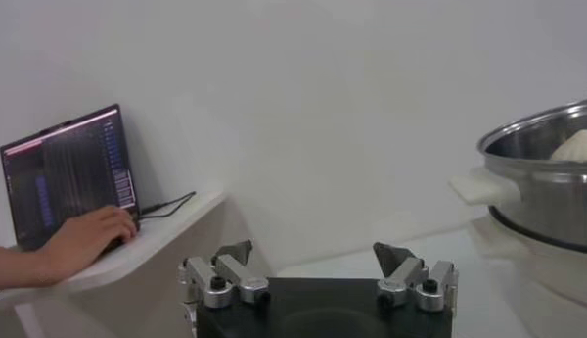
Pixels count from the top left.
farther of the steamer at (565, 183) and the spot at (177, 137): the spot at (177, 137)
